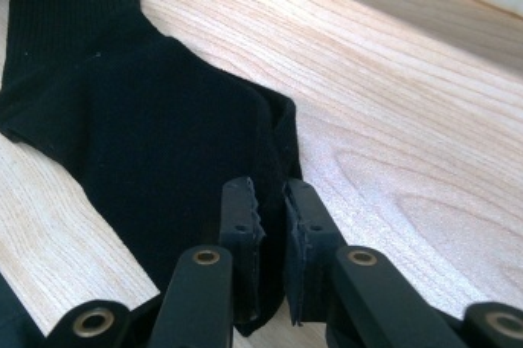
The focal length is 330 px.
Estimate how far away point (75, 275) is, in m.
0.141
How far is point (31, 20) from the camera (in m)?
0.189
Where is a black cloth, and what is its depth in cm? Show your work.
Location: (156, 125)
Edge pixels: (104, 216), (202, 62)
Size in the image = sqrt((202 - 104)**2 + (216 - 62)**2) = 183 px
Physical size ~ 8.5 cm
Depth = focal length * physical size / size in the image = 330 * 8.5 / 183 = 15.3 cm
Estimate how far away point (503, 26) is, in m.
0.134
